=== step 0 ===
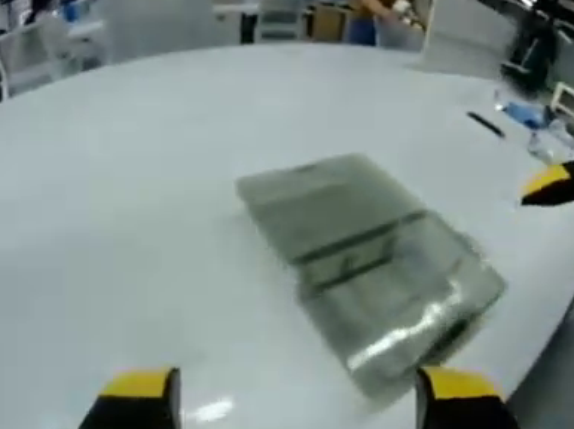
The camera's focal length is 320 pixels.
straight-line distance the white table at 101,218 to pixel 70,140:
0.265 metres
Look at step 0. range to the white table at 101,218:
0.321 metres
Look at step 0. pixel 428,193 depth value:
0.410 metres
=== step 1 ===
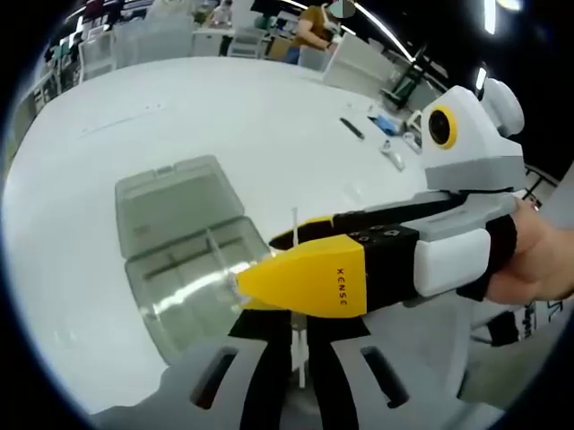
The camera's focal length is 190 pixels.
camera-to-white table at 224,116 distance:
0.402 metres
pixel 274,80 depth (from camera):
0.689 metres
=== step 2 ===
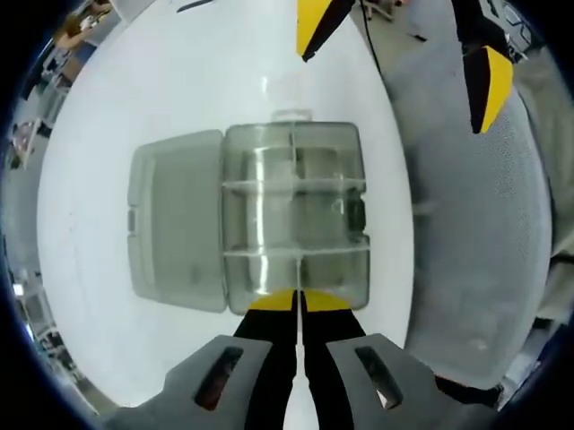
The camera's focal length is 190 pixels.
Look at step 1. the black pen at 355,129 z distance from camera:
0.614 metres
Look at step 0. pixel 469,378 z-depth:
0.080 metres
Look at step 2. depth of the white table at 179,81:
0.205 metres
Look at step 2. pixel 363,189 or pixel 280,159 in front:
Pixel 363,189
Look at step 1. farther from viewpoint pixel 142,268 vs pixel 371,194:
Pixel 371,194
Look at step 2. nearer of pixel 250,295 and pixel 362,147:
Pixel 250,295
